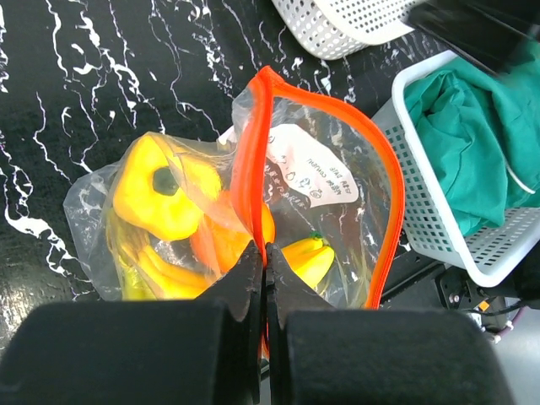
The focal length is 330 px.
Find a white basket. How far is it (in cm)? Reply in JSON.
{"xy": [332, 29], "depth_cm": 36.1}
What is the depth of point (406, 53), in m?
0.52
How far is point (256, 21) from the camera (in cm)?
40.0
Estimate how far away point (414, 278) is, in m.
0.46
